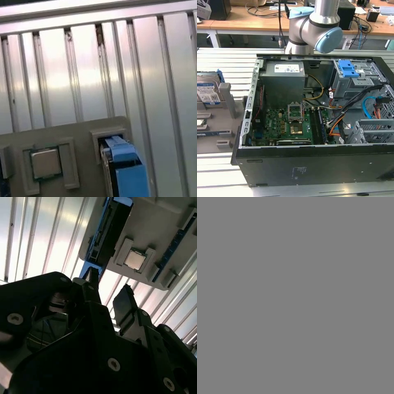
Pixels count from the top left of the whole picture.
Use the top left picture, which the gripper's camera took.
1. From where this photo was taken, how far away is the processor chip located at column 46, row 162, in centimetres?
32.8 centimeters
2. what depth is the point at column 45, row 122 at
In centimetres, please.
35.0 centimeters
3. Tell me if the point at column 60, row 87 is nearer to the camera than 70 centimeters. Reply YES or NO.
YES
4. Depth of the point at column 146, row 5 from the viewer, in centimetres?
36.5 centimeters
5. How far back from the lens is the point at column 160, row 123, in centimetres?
35.4 centimeters
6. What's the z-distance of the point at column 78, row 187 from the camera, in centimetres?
33.4 centimeters
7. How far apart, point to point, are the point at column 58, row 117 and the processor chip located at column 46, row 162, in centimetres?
5.8 centimeters
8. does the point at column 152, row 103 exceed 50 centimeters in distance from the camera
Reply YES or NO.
NO
